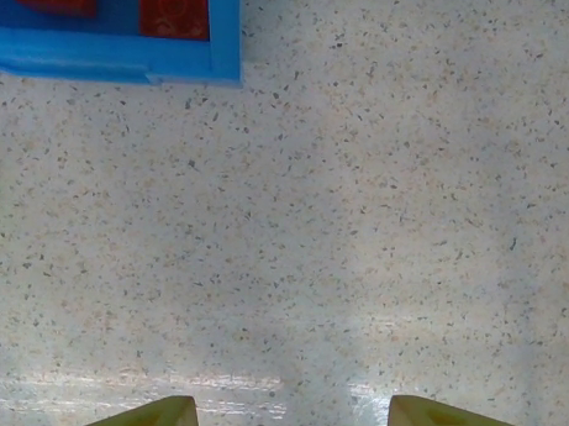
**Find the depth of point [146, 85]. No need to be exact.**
It's about 26 cm away.

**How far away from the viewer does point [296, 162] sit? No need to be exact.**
I'd say 27 cm.

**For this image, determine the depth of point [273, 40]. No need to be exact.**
26 cm, roughly.

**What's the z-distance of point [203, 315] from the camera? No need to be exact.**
Estimated at 28 cm.

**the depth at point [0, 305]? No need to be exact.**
The camera is 27 cm from point [0, 305].

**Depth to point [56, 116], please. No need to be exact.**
26 cm or so.

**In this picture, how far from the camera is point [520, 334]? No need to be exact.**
I'd say 29 cm.

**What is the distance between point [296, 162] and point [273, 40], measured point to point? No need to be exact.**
7 cm

